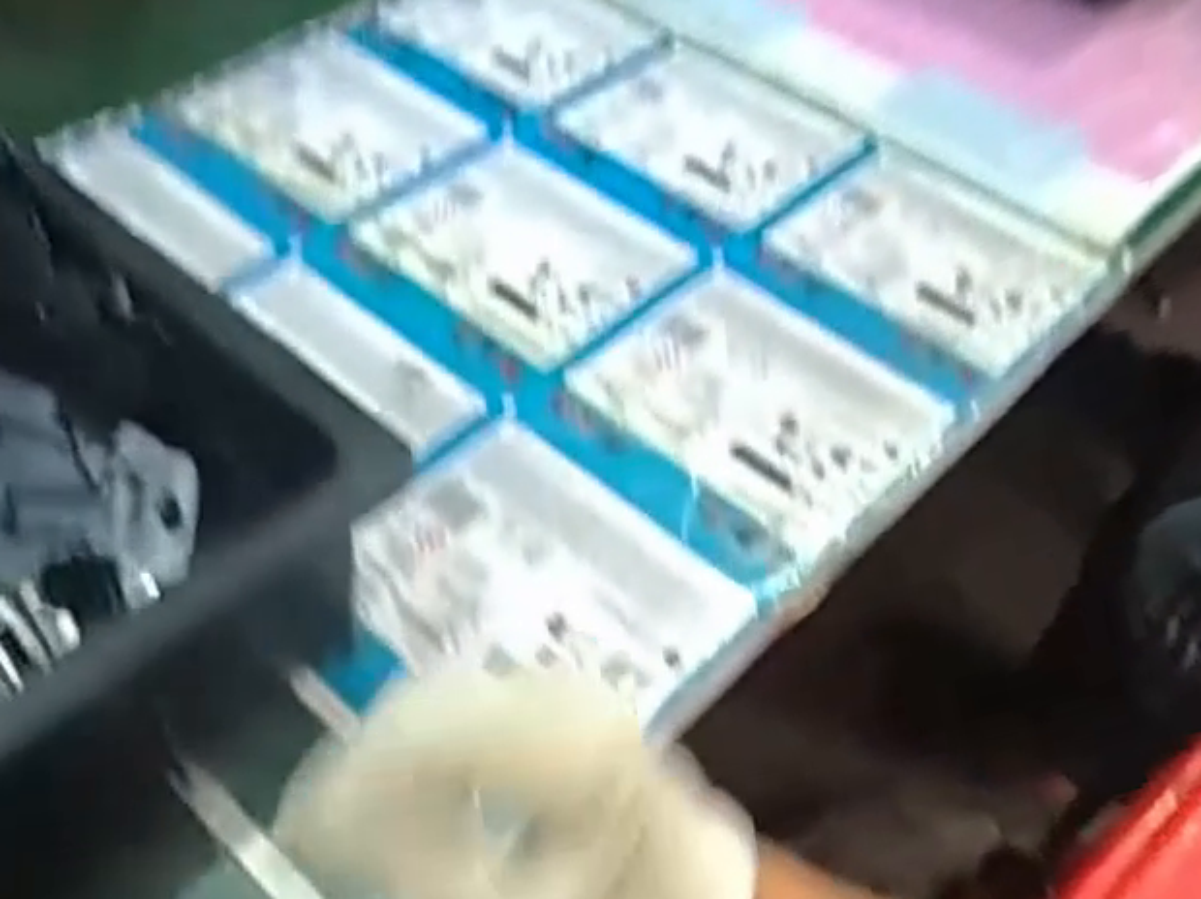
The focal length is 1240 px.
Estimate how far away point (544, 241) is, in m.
0.60
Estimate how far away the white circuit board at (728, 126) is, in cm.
67.5
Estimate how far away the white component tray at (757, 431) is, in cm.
54.0
